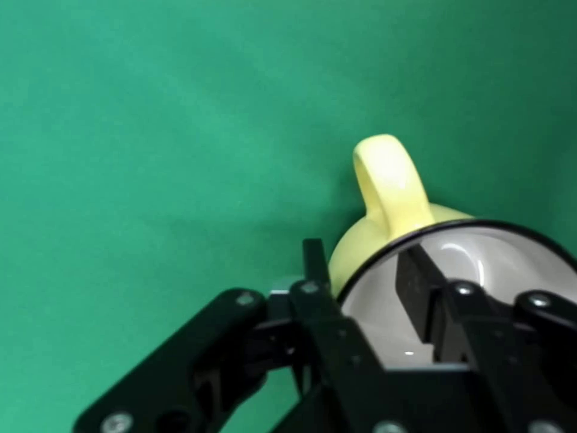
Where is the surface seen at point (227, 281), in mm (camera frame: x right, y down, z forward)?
(-32, 34, 228)

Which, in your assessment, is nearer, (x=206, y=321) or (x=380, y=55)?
(x=206, y=321)

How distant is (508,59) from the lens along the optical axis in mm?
204

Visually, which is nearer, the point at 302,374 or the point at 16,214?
the point at 302,374

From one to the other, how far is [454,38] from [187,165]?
0.457 ft

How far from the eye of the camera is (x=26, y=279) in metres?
0.23

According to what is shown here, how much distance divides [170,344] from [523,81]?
0.639 feet

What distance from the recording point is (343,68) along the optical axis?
0.21m

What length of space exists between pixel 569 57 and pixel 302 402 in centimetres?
20.3

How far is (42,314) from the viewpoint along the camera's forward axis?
0.23 meters

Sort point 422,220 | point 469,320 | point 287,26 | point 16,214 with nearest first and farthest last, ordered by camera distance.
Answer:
1. point 469,320
2. point 422,220
3. point 287,26
4. point 16,214

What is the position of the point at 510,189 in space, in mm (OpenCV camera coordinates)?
(107, -13, 214)

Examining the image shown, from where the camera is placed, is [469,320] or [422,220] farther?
[422,220]

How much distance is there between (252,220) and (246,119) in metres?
0.05

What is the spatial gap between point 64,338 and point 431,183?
20.8cm

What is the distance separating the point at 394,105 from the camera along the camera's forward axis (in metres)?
0.21

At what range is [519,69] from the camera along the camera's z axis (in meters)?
0.20

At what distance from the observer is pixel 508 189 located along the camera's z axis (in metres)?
0.21

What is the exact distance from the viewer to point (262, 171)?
21.8cm

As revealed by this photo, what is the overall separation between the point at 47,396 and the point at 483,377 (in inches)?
9.50

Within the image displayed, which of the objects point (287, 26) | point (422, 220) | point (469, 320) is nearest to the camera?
point (469, 320)

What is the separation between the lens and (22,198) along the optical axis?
0.737 ft

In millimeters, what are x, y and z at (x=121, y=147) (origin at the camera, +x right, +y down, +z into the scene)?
(-83, -34, 218)
